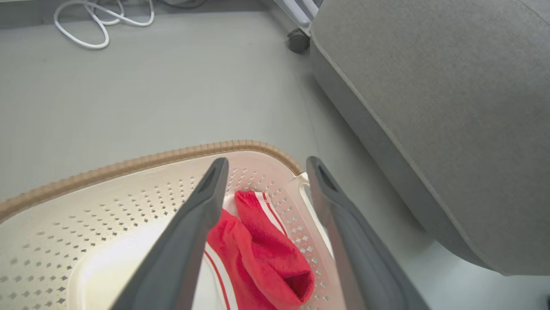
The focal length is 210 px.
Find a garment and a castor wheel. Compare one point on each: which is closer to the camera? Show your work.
Garment: at (258, 264), depth ~ 19.5 cm
Castor wheel: at (298, 40), depth ~ 57.4 cm
Compare the depths: 19.5 < 57.4
Closer to the camera: garment
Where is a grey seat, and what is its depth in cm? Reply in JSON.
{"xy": [432, 66], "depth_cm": 27.6}
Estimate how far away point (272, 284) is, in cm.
18.1
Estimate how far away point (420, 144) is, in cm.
31.8
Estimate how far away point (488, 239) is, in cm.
27.3
